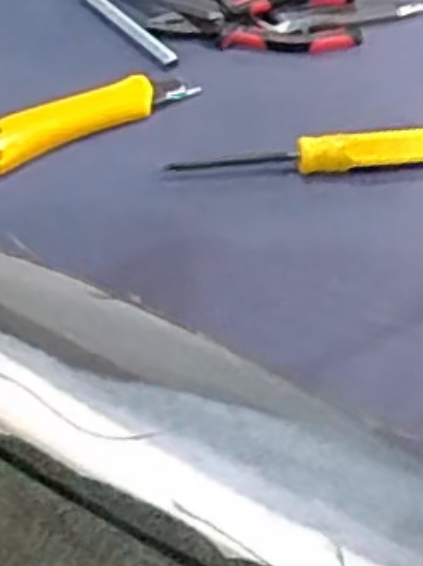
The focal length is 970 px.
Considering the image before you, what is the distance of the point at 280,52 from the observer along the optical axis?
708 millimetres

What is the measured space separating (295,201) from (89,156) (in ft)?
0.455

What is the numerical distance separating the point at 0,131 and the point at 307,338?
0.246m

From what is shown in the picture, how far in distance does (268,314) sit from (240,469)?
25.5 centimetres

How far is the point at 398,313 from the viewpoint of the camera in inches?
22.77

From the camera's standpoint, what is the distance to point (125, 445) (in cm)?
30.0

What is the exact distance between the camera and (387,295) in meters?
0.585

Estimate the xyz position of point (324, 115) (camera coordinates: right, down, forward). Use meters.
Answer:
(0.079, -0.116, 0.663)

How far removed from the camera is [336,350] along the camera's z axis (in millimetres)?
559

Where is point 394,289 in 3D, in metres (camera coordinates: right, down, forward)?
(0.113, 0.004, 0.589)

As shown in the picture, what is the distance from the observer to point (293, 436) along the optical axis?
340 millimetres

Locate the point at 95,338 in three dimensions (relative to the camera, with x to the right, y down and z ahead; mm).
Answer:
(-40, 19, 341)

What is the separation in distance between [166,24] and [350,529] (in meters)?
0.487

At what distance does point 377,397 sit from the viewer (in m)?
0.545

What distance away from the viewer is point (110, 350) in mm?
342

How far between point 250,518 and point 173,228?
334 mm

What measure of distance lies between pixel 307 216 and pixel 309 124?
8.4 cm

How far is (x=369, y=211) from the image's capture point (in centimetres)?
62.3
